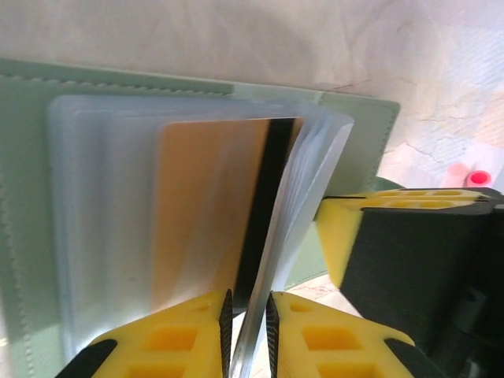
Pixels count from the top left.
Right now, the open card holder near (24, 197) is 66 millimeters from the gripper tips.
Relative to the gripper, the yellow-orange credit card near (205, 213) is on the left.
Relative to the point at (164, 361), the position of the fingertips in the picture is higher.
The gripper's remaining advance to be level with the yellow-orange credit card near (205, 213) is 21 millimeters.
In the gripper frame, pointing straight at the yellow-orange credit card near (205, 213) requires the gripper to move up.
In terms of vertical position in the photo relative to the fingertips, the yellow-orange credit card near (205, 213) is further up.
